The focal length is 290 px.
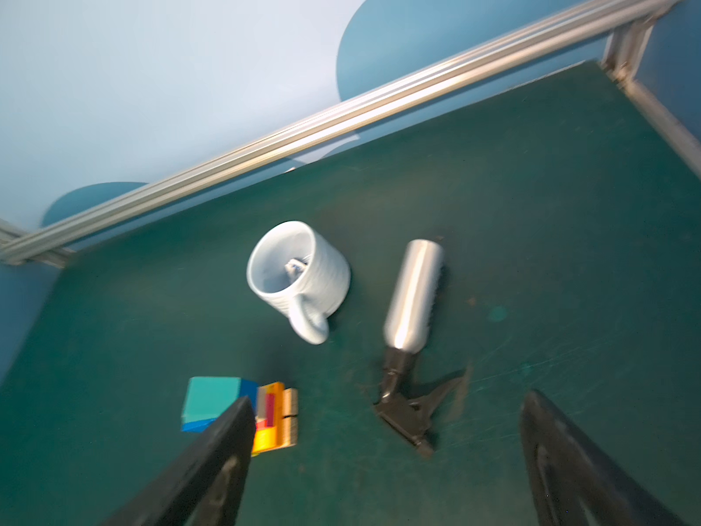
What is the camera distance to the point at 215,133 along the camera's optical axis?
51.6 centimetres

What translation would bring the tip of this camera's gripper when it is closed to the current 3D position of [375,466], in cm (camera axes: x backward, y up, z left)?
(-20.0, -13.8, -1.7)

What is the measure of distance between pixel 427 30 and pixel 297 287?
357mm

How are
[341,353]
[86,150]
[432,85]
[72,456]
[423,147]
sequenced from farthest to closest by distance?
[86,150], [72,456], [423,147], [432,85], [341,353]

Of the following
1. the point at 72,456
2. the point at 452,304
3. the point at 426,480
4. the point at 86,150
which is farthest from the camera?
the point at 86,150

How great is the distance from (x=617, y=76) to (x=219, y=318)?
66.9cm

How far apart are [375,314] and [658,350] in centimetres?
26.6

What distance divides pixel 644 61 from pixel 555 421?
0.51 meters

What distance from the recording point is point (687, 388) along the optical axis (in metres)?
0.22

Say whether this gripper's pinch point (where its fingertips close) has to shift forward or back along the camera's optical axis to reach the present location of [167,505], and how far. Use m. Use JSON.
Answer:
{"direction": "back", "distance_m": 0.031}

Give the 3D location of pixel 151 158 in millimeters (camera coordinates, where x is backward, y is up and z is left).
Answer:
(-557, 178, 352)

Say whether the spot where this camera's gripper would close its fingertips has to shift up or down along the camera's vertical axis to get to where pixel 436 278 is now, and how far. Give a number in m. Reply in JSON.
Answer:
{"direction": "up", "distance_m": 0.029}

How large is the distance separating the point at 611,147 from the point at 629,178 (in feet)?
0.15

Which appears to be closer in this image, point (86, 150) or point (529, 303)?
point (529, 303)

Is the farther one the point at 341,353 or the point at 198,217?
the point at 198,217

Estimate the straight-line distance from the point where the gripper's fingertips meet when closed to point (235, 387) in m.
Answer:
0.24

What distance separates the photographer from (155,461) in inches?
16.13

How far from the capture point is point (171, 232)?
0.63 meters

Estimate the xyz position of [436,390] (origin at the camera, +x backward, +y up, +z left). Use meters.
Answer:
(-0.284, -0.113, -0.083)

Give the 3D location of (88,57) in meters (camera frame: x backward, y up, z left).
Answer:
(-0.417, 0.260, 0.351)

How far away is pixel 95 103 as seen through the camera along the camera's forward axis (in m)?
0.47

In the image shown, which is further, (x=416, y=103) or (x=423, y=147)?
(x=423, y=147)

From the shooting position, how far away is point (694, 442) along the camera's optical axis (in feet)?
0.67

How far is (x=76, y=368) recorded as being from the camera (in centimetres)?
56.0

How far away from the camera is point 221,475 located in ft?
0.28

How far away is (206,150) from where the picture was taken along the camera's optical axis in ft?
1.79

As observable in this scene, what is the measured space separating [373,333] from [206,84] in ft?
1.37
